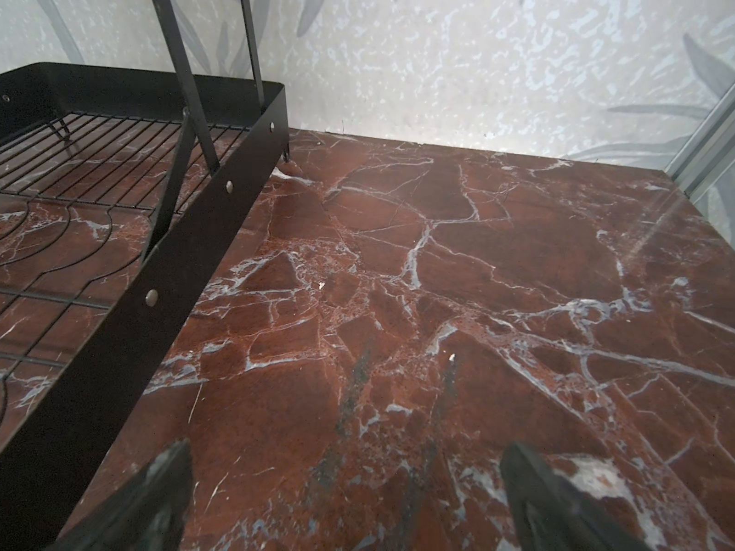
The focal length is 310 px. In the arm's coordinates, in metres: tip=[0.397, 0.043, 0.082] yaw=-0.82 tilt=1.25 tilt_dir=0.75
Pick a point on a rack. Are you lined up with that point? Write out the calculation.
Rack: pixel (180, 266)
Going straight down, the gripper lands at: (343, 509)
Gap right in the picture: about -0.096 m
Gap up in the picture: about 0.098 m
Picture right, in the arm's axes = (cos(yaw), sin(yaw)) = (cos(-0.82), sin(-0.82)) = (0.682, -0.731)
Picture up, in the arm's axes = (-sin(yaw), cos(yaw)) = (0.731, 0.682)
Move = gap right * picture right + gap up * picture up = -0.096 * (0.682, -0.731) + 0.098 * (0.731, 0.682) = (0.006, 0.137) m
Target = tip + move = (0.397, 0.043) + (0.006, 0.137) = (0.403, 0.180) m
Length of the move = sqrt(0.006^2 + 0.137^2) = 0.137 m
Lined up (within 0.02 m)? 0.137 >= 0.02, so no
